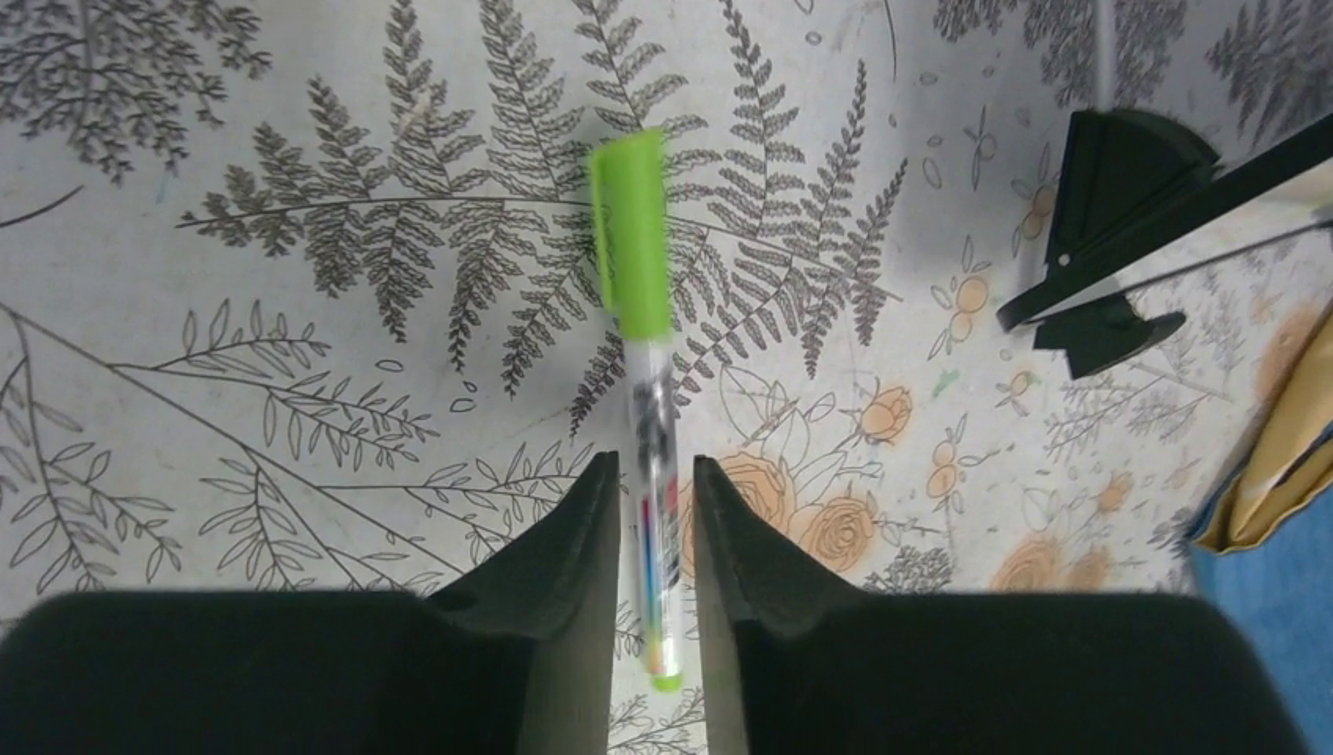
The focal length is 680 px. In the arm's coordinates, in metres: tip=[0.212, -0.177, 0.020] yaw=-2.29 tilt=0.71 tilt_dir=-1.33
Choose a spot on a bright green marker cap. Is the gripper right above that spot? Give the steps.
Bright green marker cap: at (626, 161)
Going straight down, the gripper lands at: (642, 454)
Error right in the picture ≈ -0.004 m
Error up in the picture ≈ 0.064 m
Picture right, in the arm's axes = (cos(yaw), sin(yaw)) = (cos(-2.29), sin(-2.29)) = (-0.659, -0.752)
Picture up, in the arm's axes = (-sin(yaw), cos(yaw)) = (0.752, -0.659)
Move = error right × picture right + error up × picture up = -0.004 × (-0.659, -0.752) + 0.064 × (0.752, -0.659) = (0.051, -0.039) m
Goal = tip + move = (0.212, -0.177) + (0.051, -0.039) = (0.263, -0.216) m
Distance to move = √(0.051² + (-0.039)²) = 0.064 m
Lined up (within 0.02 m)? 0.064 ≥ 0.02, so no
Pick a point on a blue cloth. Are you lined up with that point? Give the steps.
Blue cloth: at (1266, 582)
Going straight down, the gripper lands at: (642, 454)
Error right in the picture ≈ 0.314 m
Error up in the picture ≈ -0.121 m
Picture right, in the arm's axes = (cos(yaw), sin(yaw)) = (cos(-2.29), sin(-2.29)) = (-0.659, -0.752)
Picture up, in the arm's axes = (-sin(yaw), cos(yaw)) = (0.752, -0.659)
Move = error right × picture right + error up × picture up = 0.314 × (-0.659, -0.752) + (-0.121) × (0.752, -0.659) = (-0.298, -0.156) m
Goal = tip + move = (0.212, -0.177) + (-0.298, -0.156) = (-0.086, -0.333) m
Distance to move = √((-0.298)² + (-0.156)²) = 0.336 m
Lined up (within 0.02 m)? 0.336 ≥ 0.02, so no
